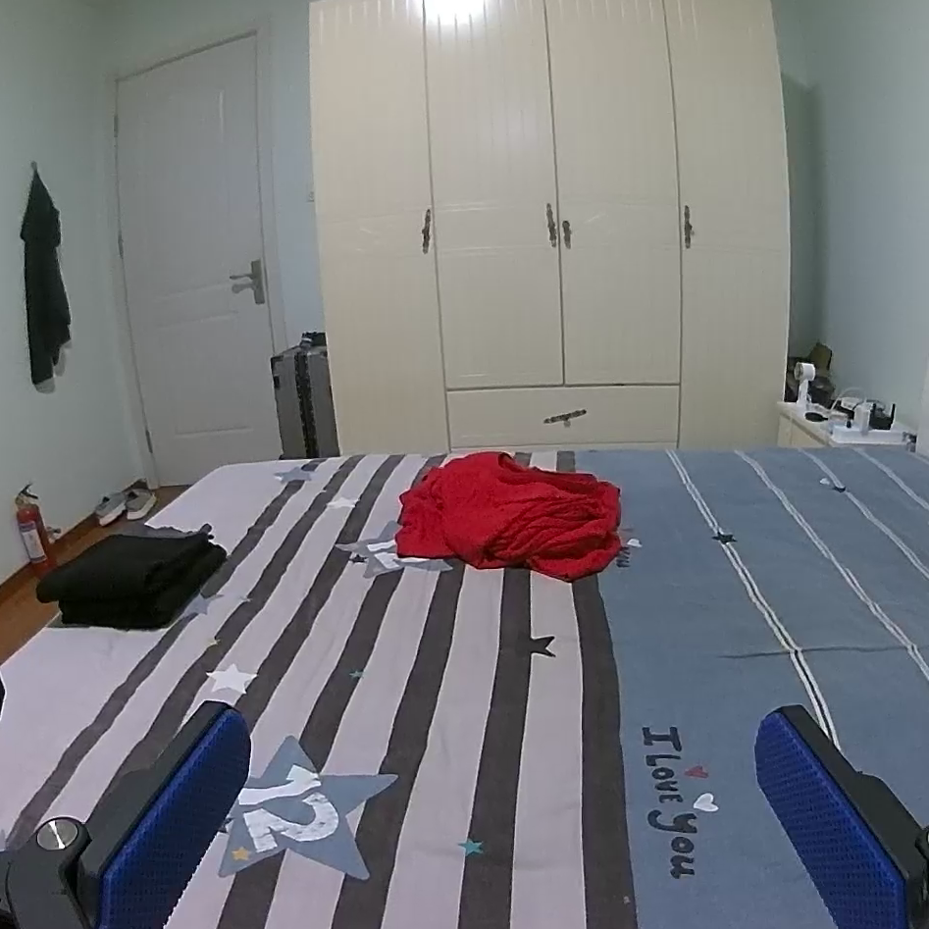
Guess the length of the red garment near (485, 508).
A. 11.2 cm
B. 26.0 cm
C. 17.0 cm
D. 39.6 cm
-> D
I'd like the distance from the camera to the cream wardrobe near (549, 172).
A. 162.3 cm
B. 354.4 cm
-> A
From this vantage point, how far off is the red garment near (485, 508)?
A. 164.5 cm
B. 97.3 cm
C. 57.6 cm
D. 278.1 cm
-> B
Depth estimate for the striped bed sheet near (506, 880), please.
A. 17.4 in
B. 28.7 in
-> A
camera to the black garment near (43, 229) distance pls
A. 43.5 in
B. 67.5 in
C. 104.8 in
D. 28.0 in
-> B
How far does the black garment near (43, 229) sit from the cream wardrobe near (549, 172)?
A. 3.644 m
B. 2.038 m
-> B
